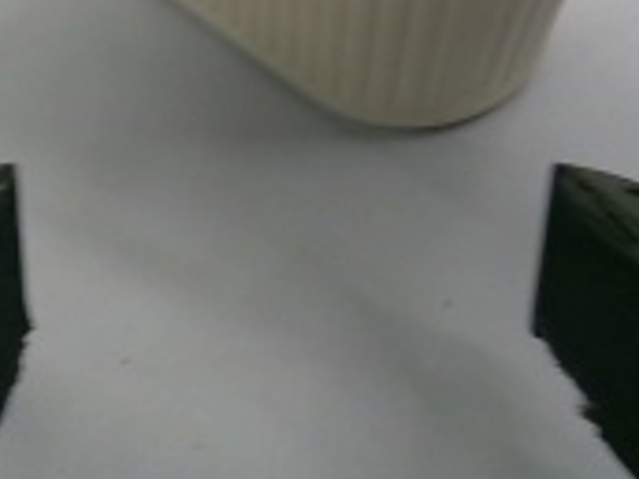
<question>I'm checking: the spot at pixel (518, 477) further than 0.07 m from the camera?</question>
<answer>yes</answer>
<question>Checking: how far is the spot at pixel (39, 243) from my camera right now? Use meters. Just the number.</question>
<answer>0.141</answer>
<question>Depth reading at the spot at pixel (358, 183)? Use meters. Just the number.</question>
<answer>0.148</answer>
<question>closer to camera: the spot at pixel (265, 458) or the spot at pixel (536, 191)?</question>
<answer>spot at pixel (265, 458)</answer>
<question>does the camera sit more than 0.3 m from the spot at pixel (146, 306)</question>
<answer>no</answer>
